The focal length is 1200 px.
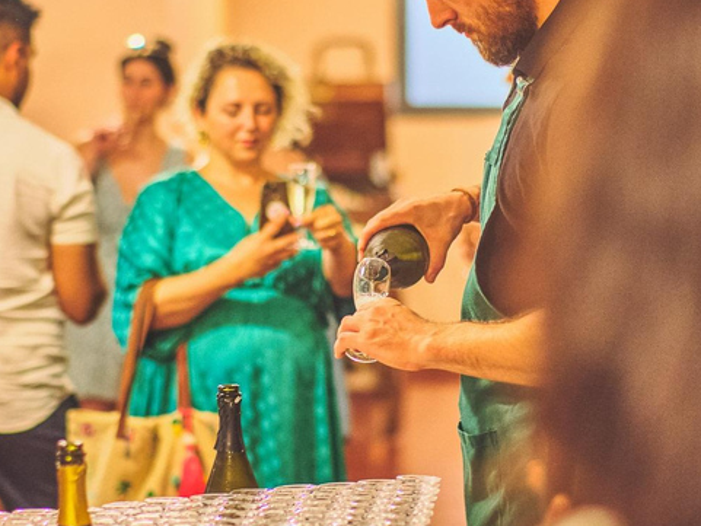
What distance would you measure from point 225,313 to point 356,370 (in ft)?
15.2

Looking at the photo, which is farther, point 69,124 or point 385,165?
point 385,165

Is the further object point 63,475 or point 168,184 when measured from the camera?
point 168,184

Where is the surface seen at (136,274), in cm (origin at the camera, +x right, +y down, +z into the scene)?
(-50, 3, 277)

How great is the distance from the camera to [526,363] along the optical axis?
1456 mm

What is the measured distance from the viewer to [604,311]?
2.10 feet

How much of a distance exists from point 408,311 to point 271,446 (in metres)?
1.20

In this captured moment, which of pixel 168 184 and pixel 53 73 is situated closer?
pixel 168 184

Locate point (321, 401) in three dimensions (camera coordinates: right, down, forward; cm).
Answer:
(-7, 32, 277)

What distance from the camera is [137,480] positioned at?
8.48 ft

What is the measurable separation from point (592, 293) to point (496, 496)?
42.1 inches

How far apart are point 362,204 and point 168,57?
2.99m

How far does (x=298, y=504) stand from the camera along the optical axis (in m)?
1.27

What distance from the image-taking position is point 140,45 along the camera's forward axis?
425 centimetres

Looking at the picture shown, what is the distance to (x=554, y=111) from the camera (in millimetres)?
1484

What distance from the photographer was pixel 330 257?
2.75 metres

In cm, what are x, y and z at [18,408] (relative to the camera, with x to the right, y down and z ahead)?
(-84, 37, 302)

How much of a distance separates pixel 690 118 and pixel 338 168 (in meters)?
6.55

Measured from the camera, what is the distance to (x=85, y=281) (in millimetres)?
3087

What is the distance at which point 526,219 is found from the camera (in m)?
1.54

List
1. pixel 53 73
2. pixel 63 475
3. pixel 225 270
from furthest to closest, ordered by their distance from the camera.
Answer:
1. pixel 53 73
2. pixel 225 270
3. pixel 63 475

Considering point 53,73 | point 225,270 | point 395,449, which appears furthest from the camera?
point 395,449

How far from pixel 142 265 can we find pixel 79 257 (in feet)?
1.25
